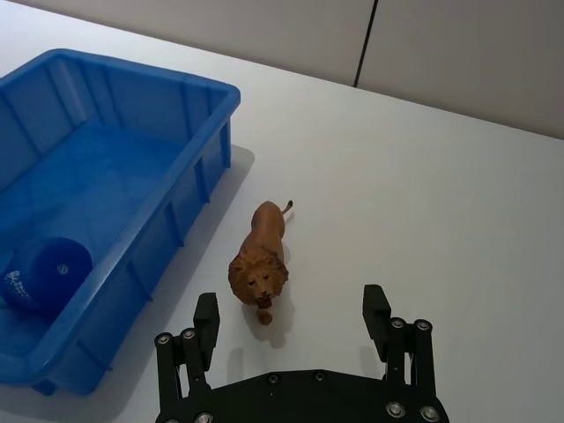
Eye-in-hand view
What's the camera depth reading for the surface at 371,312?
16.0 centimeters

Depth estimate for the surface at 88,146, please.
32.1 centimeters

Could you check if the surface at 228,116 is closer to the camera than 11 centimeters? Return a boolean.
false

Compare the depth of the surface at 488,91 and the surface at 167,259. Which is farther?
the surface at 488,91

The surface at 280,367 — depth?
21.1 centimeters

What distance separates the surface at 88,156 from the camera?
31.3 centimeters

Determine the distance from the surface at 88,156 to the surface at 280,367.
24.8 centimeters

